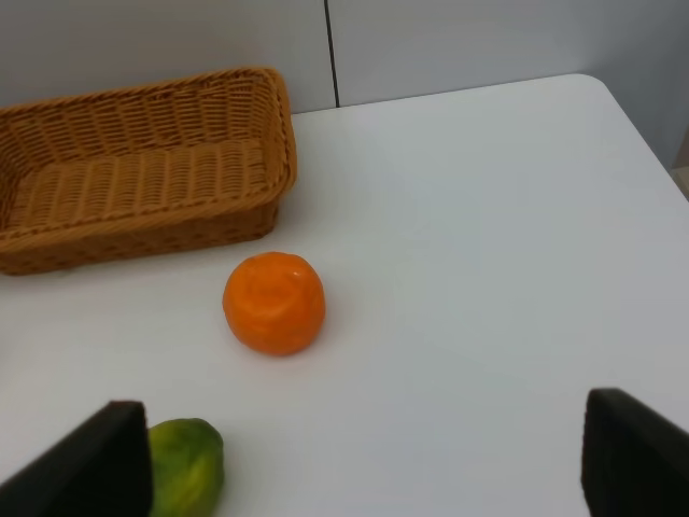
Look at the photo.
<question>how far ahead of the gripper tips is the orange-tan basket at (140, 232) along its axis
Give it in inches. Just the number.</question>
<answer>15.1</answer>
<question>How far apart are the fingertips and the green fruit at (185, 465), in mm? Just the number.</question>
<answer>273</answer>
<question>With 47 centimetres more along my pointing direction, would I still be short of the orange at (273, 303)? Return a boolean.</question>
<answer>false</answer>
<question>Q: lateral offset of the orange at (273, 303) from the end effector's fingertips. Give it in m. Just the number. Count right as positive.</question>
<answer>-0.051</answer>
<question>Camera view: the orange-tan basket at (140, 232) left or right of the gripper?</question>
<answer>left</answer>
